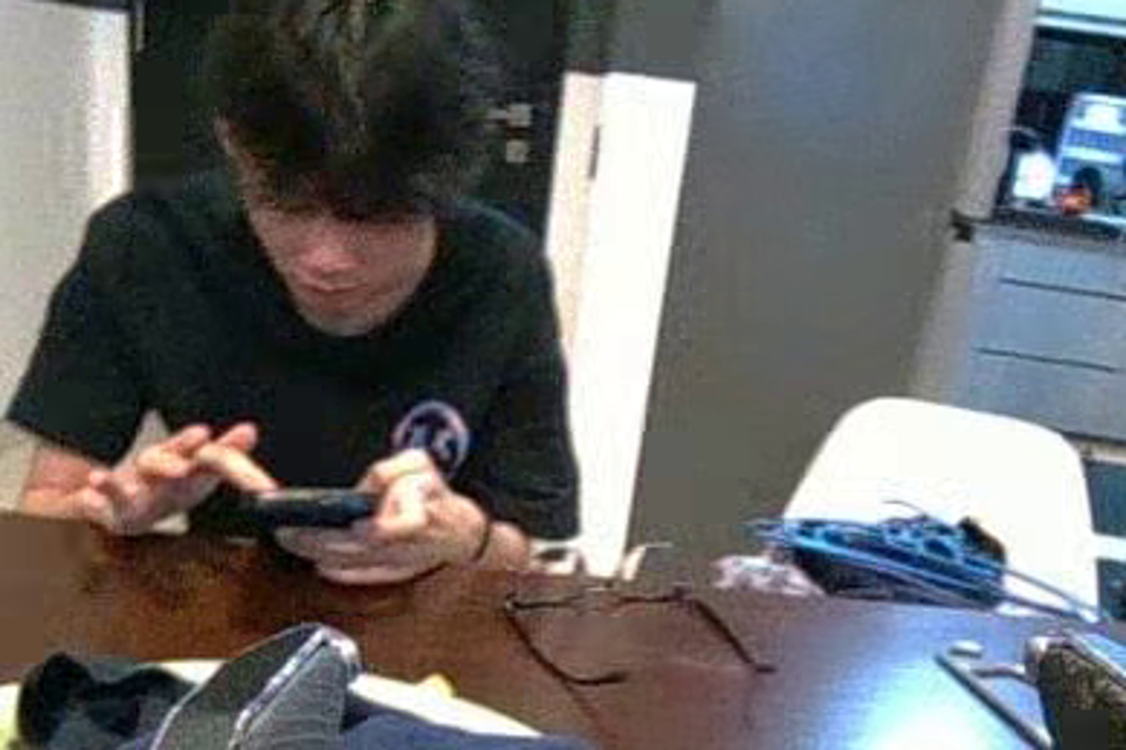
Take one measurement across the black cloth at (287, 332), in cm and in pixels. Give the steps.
Actual size ≈ 39.6 cm
Edge pixels: (56, 292), (566, 381)
Size in the image = √((566 - 56)² + (381 - 292)²) = 518 px
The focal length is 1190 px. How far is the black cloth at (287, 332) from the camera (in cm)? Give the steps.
Depth = focal length × actual size / size in the image = 1190 × 39.6 / 518 = 91.0 cm
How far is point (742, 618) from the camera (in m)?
0.753
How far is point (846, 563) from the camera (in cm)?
104.5
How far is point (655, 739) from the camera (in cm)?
60.4
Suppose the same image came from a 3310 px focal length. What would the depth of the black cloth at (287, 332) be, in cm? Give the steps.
Depth = focal length × actual size / size in the image = 3310 × 39.6 / 518 = 253.0 cm
